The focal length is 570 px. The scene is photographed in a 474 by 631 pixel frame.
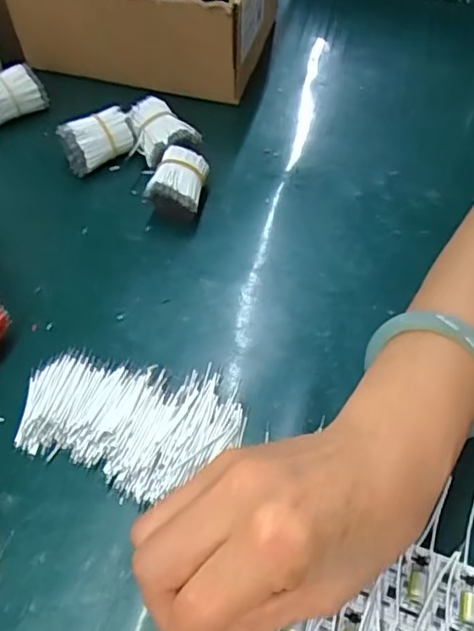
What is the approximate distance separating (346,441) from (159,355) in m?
0.144

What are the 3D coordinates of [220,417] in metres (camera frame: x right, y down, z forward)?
(-0.009, 0.056, 0.314)

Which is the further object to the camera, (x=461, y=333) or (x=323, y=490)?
(x=461, y=333)

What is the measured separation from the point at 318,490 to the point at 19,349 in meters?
0.217

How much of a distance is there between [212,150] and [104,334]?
0.618 ft

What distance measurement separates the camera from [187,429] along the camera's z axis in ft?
1.001

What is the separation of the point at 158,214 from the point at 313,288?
0.411 ft

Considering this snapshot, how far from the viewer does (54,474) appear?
0.297 meters

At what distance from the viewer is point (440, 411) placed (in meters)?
0.255

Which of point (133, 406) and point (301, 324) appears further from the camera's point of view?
point (301, 324)

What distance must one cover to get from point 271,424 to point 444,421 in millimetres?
98

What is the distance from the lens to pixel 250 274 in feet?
1.277

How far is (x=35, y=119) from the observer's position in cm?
50.6

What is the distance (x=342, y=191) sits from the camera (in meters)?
0.442

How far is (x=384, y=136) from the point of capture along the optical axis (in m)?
0.491

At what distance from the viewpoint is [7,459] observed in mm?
303

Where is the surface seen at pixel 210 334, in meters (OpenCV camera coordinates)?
(-0.016, 0.012, 0.356)

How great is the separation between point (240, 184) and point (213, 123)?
7.8 centimetres

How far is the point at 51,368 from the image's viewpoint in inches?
13.08

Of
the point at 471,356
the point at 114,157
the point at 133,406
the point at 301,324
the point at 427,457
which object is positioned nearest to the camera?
the point at 427,457

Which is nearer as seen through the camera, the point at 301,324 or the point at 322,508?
the point at 322,508

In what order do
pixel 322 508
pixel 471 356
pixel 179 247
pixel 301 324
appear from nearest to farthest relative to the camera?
pixel 322 508 < pixel 471 356 < pixel 301 324 < pixel 179 247

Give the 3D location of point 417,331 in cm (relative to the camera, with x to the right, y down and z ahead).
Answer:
(8.7, 0.8, 27.6)
